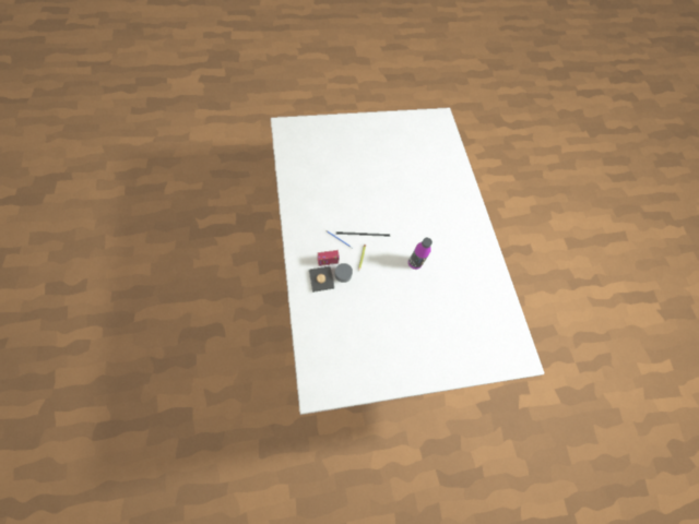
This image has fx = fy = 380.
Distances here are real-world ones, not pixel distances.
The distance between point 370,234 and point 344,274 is 181 millimeters.
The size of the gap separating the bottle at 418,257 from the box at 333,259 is 220 millimeters.
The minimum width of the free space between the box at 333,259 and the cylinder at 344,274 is 12 millimeters.
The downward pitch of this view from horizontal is 65°.
